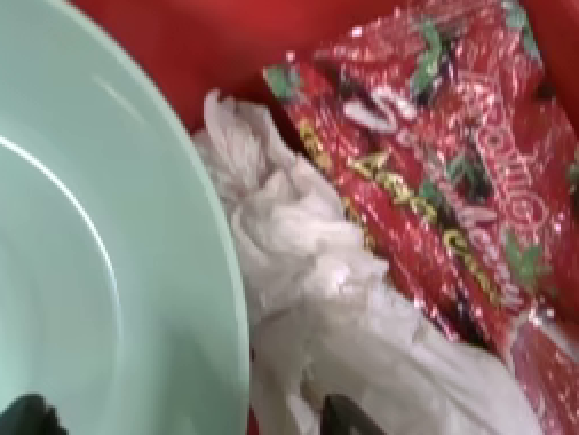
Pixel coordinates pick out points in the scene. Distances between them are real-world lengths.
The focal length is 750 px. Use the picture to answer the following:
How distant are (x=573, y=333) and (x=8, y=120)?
0.11 metres

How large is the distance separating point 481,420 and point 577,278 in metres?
0.05

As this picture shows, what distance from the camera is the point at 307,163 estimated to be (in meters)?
0.13

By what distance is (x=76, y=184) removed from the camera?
126 mm

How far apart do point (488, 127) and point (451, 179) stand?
0.044ft

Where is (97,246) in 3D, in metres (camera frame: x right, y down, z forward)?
(-0.035, 0.005, 0.131)

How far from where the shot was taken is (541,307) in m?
0.15

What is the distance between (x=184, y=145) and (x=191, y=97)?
4.0 centimetres

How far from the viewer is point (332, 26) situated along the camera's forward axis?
0.15 metres

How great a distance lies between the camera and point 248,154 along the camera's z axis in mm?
126

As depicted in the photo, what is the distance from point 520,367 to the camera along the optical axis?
13.8 cm

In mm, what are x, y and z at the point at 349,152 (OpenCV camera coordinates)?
(10, -12, 134)

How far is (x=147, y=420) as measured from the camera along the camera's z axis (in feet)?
0.42

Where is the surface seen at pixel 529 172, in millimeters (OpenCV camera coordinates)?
(46, -9, 150)

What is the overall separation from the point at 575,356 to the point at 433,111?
0.167ft

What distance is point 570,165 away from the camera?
153 millimetres

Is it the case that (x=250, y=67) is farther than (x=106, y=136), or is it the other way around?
(x=250, y=67)

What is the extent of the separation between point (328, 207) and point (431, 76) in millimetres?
39

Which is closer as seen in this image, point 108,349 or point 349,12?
point 108,349

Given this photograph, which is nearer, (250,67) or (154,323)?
(154,323)

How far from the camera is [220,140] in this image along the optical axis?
0.13 metres
